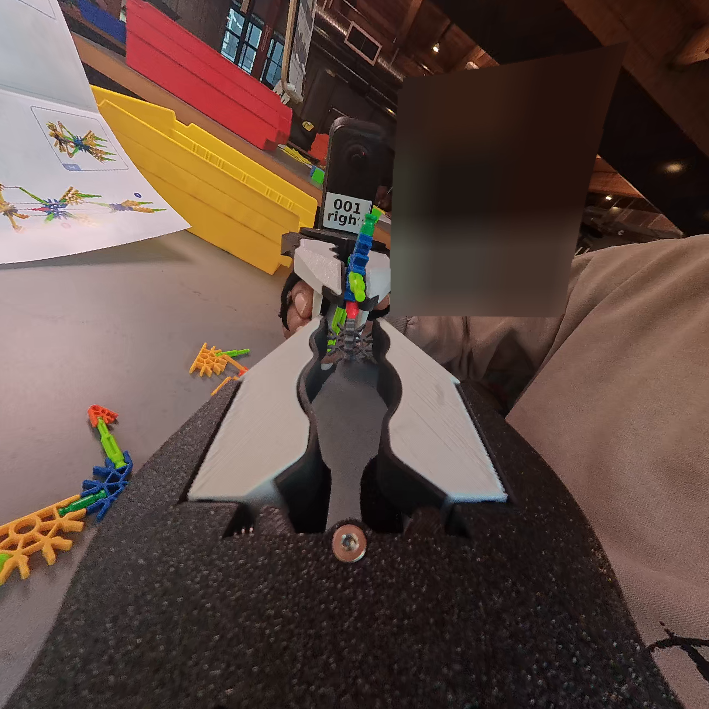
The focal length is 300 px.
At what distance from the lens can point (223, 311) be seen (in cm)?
32.9

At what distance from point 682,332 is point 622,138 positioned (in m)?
4.65

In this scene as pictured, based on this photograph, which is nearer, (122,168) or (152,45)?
(122,168)

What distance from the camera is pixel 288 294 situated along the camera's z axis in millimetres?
219

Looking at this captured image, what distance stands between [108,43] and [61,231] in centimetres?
298.2

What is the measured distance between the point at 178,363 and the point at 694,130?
16.946 feet

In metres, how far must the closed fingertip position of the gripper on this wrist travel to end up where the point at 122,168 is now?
0.37

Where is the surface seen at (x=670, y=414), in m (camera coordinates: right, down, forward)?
(0.239, 0.046, 0.225)

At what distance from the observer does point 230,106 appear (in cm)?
59.3

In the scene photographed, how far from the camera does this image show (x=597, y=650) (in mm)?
41

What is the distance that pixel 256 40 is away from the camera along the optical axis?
424.6cm

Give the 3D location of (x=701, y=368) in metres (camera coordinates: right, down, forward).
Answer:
(0.263, 0.011, 0.226)

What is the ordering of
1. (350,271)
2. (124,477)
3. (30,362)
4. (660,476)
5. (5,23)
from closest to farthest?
1. (350,271)
2. (124,477)
3. (30,362)
4. (660,476)
5. (5,23)

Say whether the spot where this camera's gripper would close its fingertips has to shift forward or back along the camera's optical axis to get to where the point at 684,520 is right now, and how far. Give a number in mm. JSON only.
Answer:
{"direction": "forward", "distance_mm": 40}

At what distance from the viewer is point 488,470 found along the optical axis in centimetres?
6.9

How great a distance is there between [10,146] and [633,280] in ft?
1.92

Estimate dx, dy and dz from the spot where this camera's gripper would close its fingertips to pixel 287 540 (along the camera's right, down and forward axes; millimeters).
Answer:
(-12, 47, -100)

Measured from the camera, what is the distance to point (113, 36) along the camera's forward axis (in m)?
2.02

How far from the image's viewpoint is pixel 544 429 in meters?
0.29

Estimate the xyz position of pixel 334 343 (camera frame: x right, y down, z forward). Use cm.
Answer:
(-1.0, -0.5, 14.4)

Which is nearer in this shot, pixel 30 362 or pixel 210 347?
pixel 30 362

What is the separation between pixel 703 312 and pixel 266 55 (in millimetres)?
6232

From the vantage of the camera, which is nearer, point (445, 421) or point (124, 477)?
point (445, 421)

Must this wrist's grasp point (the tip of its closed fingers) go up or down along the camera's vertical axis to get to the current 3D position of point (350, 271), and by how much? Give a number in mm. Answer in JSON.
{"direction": "up", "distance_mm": 23}

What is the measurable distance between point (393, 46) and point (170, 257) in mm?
6803

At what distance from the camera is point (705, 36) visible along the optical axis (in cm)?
258.9

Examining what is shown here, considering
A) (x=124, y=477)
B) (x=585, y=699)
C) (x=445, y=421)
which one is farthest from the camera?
(x=124, y=477)
